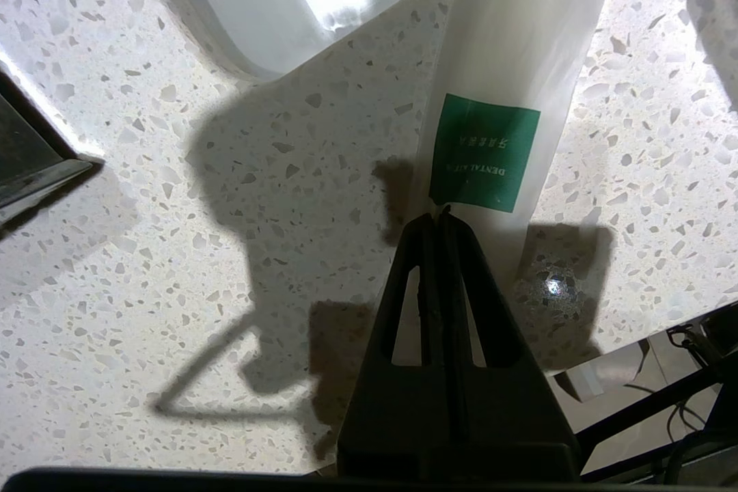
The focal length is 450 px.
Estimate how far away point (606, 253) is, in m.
0.14
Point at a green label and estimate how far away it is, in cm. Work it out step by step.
Position in the image: (485, 134)
Edge pixels: (472, 204), (491, 104)
Size in the image = √((491 - 472)² + (204 - 104)²) = 102 px
Real size ≈ 2.7 cm
Depth = focal length · real size / size in the image = 450 · 2.7 / 102 = 11.9 cm
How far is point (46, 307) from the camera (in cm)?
15.5
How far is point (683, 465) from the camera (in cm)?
19.4
